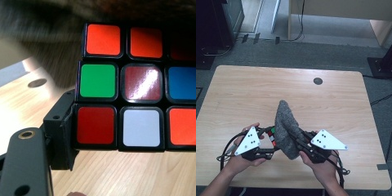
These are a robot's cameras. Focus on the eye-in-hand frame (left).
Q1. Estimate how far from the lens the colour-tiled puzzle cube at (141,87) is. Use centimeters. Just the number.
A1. 8.4

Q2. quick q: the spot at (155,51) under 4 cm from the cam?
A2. no

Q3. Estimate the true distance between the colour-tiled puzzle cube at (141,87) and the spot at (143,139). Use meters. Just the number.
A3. 0.024

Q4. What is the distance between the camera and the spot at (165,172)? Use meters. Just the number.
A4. 0.217

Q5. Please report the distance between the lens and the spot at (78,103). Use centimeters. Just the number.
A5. 8.7

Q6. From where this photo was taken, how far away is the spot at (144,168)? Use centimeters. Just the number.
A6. 22.7

